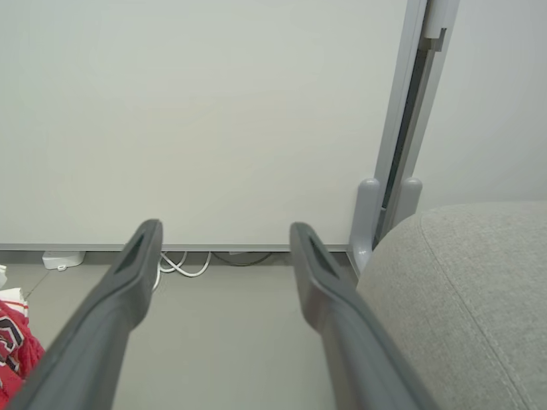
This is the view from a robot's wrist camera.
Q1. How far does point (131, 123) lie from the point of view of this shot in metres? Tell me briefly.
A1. Point (131, 123) lies at roughly 0.574 m from the camera.

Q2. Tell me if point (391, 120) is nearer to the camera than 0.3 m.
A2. Nope.

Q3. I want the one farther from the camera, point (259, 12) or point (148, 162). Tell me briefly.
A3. Given point (259, 12) and point (148, 162), the farther one from the lens is point (148, 162).

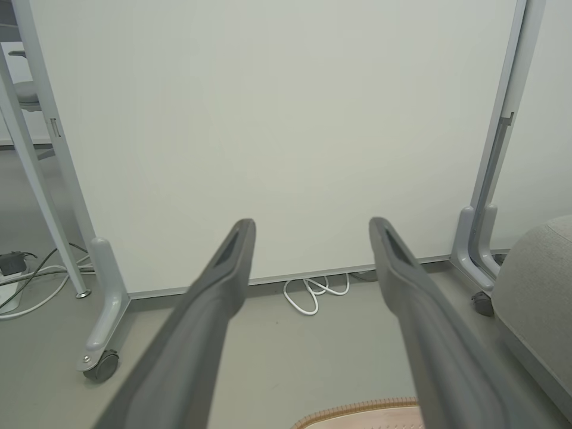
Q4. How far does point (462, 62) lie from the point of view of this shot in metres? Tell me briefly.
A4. Point (462, 62) lies at roughly 0.597 m from the camera.

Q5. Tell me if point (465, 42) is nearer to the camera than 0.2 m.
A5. Nope.

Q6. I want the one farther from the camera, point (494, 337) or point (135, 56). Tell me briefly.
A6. Given point (494, 337) and point (135, 56), the farther one from the lens is point (494, 337).

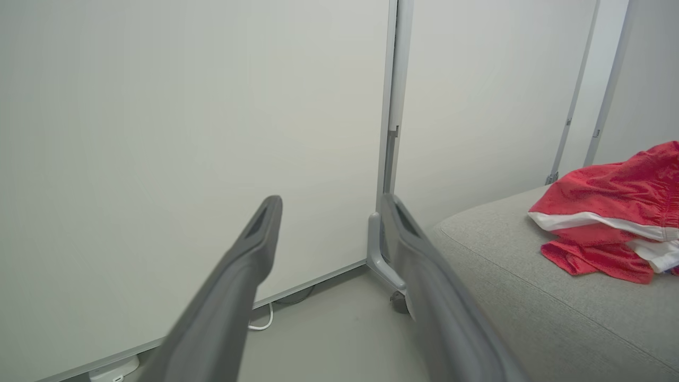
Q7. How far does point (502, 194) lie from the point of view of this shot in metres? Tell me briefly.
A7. Point (502, 194) lies at roughly 1.177 m from the camera.

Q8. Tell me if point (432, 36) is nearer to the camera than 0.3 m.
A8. Nope.

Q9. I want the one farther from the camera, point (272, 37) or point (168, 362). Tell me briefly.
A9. Given point (272, 37) and point (168, 362), the farther one from the lens is point (272, 37).

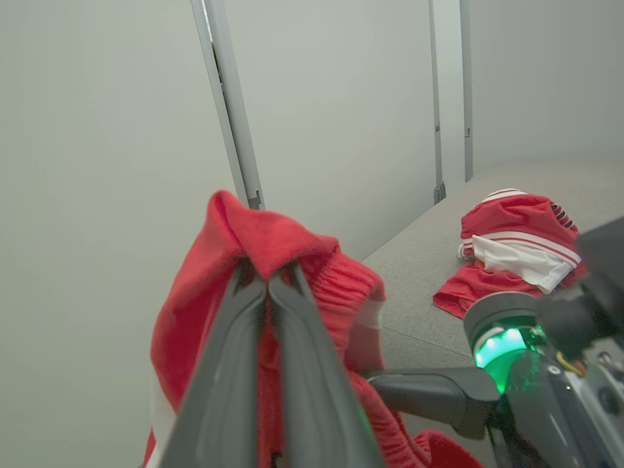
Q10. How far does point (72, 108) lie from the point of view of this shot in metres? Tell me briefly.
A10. Point (72, 108) lies at roughly 0.445 m from the camera.

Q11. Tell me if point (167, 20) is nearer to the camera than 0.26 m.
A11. Nope.

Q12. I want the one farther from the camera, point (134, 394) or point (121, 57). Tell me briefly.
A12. Given point (134, 394) and point (121, 57), the farther one from the lens is point (134, 394).

